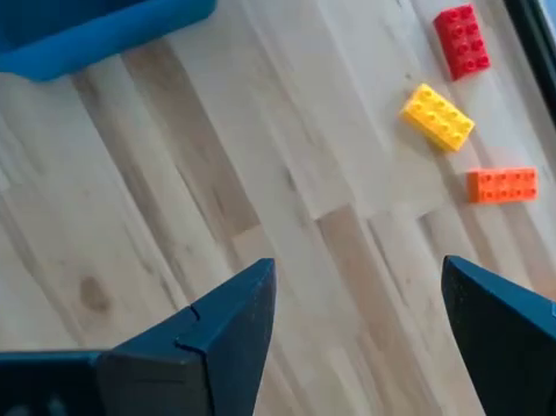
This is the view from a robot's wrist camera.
Hand placement for shoving the red block seen at (455, 22) away from the gripper: right or left side of it, from the camera's view? Left.
To bring the yellow brick seen at (429, 113) to the middle of the view, should the image content be dragged right or left? Left.
Would lifting the red block seen at (455, 22) straight up in the picture leave it on the right side of the image? Yes.
